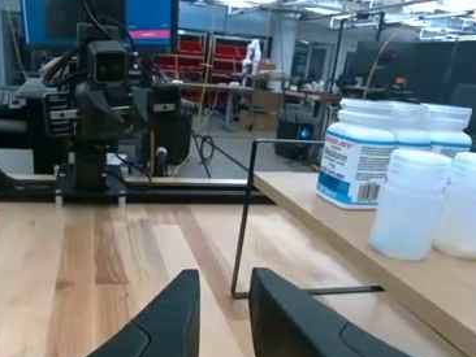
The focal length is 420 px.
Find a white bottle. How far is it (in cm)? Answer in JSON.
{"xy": [410, 201], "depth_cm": 24.2}
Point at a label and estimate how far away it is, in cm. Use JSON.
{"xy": [355, 160], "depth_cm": 31.9}
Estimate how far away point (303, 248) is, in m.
0.62
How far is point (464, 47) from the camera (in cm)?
319.2
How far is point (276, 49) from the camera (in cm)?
421.5
